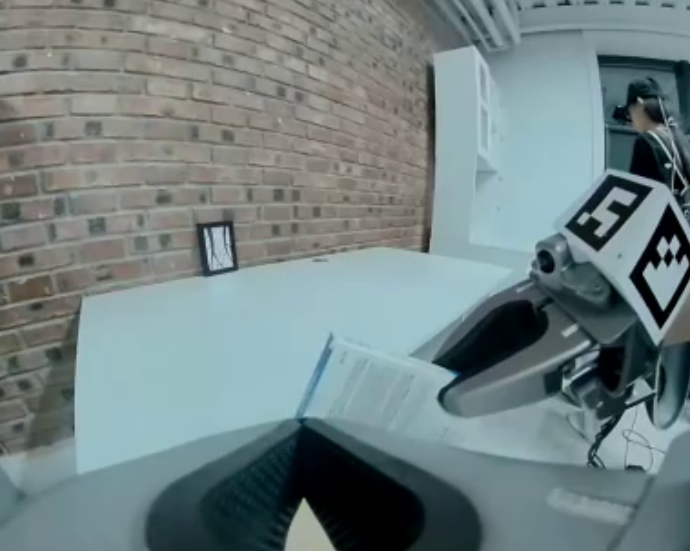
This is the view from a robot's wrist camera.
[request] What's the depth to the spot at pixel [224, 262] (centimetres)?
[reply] I'd say 75.8 centimetres.
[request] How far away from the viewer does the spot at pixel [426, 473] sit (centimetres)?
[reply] It's 6.6 centimetres away.
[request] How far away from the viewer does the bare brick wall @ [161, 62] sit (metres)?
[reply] I'd say 0.515 metres.
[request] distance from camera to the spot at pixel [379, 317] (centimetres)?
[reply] It's about 50.8 centimetres away.
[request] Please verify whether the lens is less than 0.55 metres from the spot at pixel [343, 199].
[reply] No
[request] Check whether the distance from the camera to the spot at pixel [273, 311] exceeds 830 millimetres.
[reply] No
